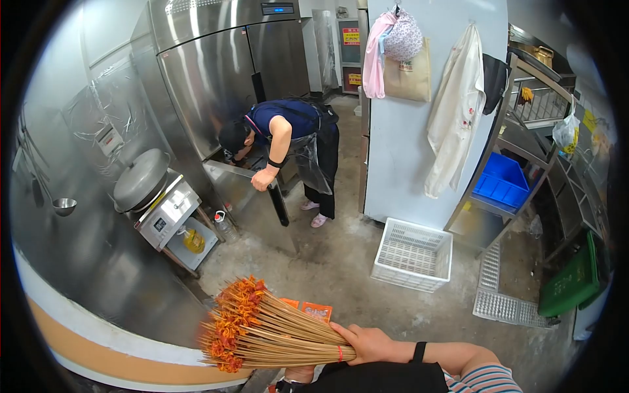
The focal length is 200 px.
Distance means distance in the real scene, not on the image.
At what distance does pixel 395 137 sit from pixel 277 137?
0.631 meters

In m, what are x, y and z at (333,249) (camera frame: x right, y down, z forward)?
(0.140, 0.456, 1.633)

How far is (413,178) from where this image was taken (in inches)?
45.42

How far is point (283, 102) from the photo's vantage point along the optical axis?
3.376 feet

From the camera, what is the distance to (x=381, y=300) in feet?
4.067

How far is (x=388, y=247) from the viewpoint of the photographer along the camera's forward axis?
4.939 ft

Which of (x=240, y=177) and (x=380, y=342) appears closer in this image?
(x=380, y=342)

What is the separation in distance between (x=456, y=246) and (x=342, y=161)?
4661mm

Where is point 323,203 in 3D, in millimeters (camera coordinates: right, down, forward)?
(53, 68, 1697)

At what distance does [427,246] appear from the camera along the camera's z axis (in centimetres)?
139.6

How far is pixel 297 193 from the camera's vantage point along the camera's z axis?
5.584 feet

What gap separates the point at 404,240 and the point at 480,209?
689mm

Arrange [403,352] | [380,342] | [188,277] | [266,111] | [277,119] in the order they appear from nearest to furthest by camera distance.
[403,352]
[380,342]
[277,119]
[266,111]
[188,277]

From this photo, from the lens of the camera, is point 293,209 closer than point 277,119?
No

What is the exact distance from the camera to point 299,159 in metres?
1.563

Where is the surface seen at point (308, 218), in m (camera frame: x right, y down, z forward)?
(-0.069, 0.206, 1.788)

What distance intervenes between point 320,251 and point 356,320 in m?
0.657

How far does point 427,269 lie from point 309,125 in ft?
4.417

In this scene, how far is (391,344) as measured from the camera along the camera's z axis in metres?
0.322

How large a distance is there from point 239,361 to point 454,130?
979 mm

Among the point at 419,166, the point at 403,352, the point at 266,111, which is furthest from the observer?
the point at 419,166

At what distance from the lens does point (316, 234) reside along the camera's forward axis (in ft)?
5.774

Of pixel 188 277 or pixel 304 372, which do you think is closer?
pixel 304 372
